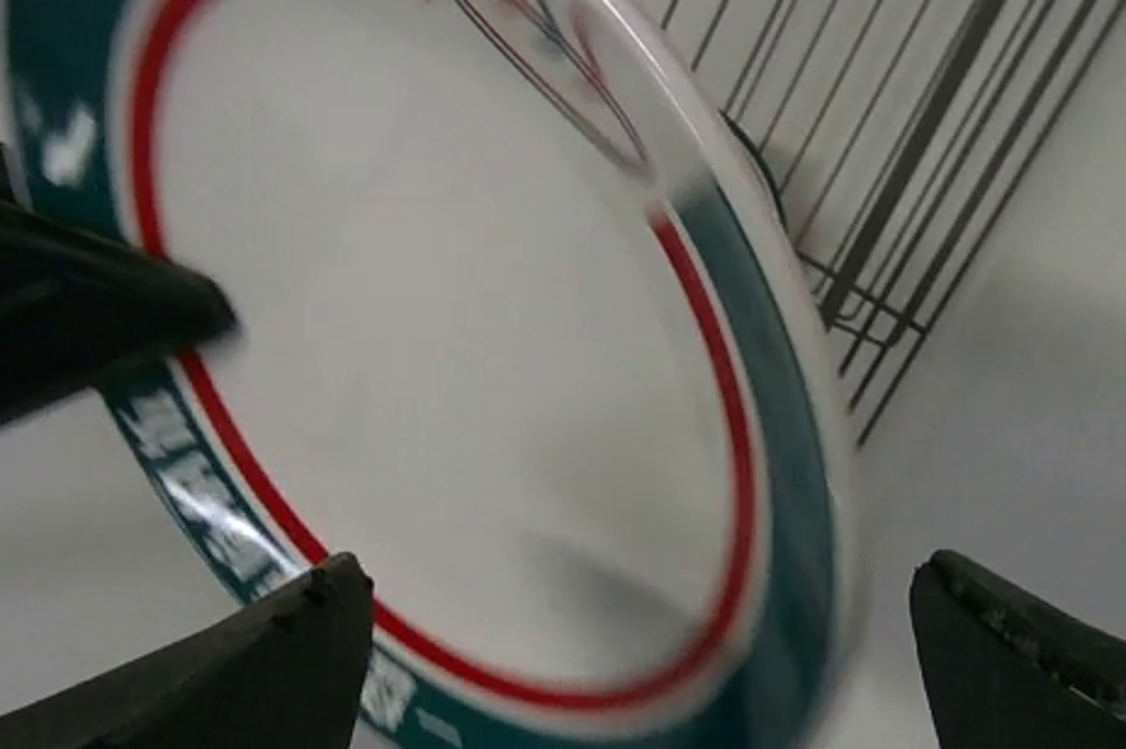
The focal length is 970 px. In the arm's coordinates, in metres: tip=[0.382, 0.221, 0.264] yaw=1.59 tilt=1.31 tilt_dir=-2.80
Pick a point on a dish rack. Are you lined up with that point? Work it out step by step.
Dish rack: pixel (891, 6)
Going straight down, the gripper lands at: (685, 575)
Gap right in the picture: about -0.096 m (measured parallel to the ground, though from here the point appears right of the landing spot)
Gap up in the picture: about 0.316 m
Picture right, in the arm's axes = (cos(yaw), sin(yaw)) = (cos(1.59), sin(1.59)) = (-0.019, 1.000)
Picture up, in the arm's axes = (-sin(yaw), cos(yaw)) = (-1.000, -0.019)
Move = gap right * picture right + gap up * picture up = -0.096 * (-0.019, 1.000) + 0.316 * (-1.000, -0.019) = (-0.314, -0.102) m
New position = tip + move = (0.382, 0.221) + (-0.314, -0.102) = (0.068, 0.119) m
Length of the move = sqrt((-0.314)^2 + (-0.102)^2) = 0.330 m
Lined up (within 0.02 m)? 0.330 >= 0.02, so no
